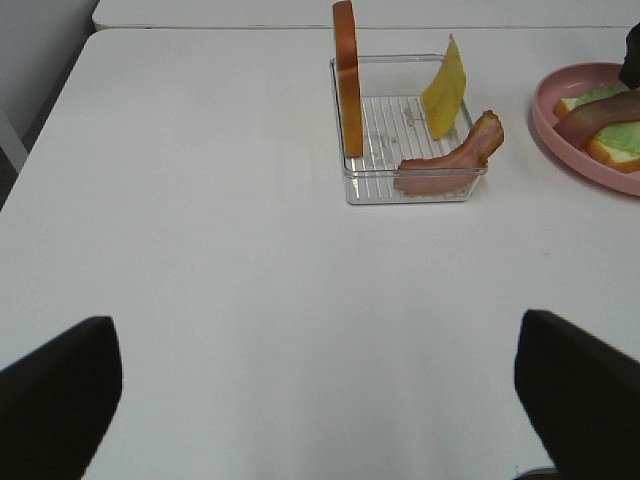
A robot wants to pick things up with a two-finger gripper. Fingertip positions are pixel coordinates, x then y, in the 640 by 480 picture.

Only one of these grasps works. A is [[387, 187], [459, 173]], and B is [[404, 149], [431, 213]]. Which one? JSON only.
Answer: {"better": "B", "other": "too_narrow"}

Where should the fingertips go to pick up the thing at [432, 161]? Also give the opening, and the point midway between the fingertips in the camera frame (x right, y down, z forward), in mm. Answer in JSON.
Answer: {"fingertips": [[403, 157], [420, 204]], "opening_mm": 64, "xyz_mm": [92, -38, 485]}

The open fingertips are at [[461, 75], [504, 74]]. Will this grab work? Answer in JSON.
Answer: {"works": false, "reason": "misses"}

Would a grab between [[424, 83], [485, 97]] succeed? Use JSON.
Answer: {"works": true}

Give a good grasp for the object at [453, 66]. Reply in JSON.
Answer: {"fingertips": [[428, 81], [474, 82]]}

